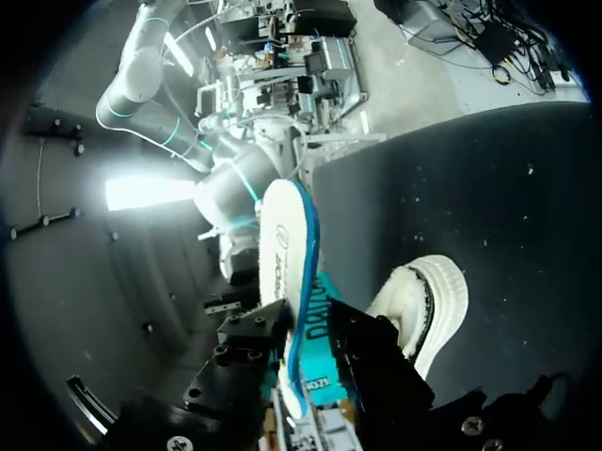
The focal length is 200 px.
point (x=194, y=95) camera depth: 13.2 feet.
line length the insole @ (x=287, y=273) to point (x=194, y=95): 21.5 feet.
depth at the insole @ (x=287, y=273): 0.3 feet.
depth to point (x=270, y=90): 9.5 feet.
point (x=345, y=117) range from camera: 6.3 feet.
